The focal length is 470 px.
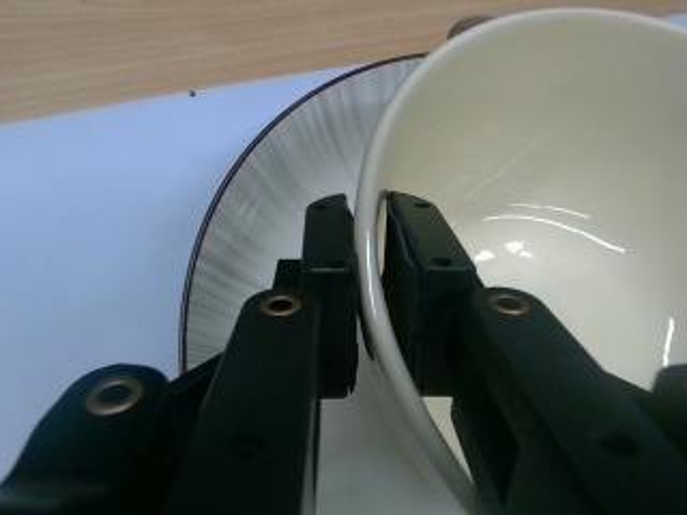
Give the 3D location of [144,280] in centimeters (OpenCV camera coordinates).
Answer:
(-6.1, 0.7, 14.1)

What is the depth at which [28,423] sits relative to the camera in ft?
0.394

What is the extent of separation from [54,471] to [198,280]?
6.5 cm

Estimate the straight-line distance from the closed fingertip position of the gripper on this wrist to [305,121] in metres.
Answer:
0.048

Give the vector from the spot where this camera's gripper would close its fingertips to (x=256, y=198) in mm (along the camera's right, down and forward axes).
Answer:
(-27, -12, 20)

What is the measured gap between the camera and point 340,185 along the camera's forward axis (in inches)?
5.85

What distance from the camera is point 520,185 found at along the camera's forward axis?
150 mm

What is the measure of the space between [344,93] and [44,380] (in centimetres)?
11.9

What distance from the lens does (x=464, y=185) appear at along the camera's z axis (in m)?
0.151

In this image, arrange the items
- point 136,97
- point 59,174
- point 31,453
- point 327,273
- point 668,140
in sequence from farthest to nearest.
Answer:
point 136,97, point 59,174, point 668,140, point 327,273, point 31,453

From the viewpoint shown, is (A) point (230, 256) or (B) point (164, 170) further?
(B) point (164, 170)

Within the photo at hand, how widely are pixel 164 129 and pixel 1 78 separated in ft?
0.278

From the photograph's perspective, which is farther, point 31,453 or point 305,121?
point 305,121

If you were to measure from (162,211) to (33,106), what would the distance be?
86 mm

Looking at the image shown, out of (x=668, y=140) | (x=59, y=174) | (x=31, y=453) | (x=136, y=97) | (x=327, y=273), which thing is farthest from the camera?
(x=136, y=97)

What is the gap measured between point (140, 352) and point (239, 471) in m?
0.098

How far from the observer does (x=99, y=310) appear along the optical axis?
0.135 meters

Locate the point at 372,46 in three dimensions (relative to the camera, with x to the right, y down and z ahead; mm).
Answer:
(14, -102, 224)

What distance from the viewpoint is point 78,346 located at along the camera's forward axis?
13.0 centimetres

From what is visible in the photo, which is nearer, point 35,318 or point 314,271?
point 314,271

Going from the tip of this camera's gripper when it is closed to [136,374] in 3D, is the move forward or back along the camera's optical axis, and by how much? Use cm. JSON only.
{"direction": "back", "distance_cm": 4.6}

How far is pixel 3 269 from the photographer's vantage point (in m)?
0.136

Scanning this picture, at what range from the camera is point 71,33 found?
20.2cm

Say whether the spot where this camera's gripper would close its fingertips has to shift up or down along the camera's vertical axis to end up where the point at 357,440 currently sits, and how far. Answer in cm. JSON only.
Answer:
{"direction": "down", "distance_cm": 5.3}

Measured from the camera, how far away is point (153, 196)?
0.153 meters

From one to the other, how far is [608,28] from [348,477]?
0.122 m

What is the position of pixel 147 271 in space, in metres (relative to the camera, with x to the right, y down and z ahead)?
(-0.060, 0.004, 0.142)
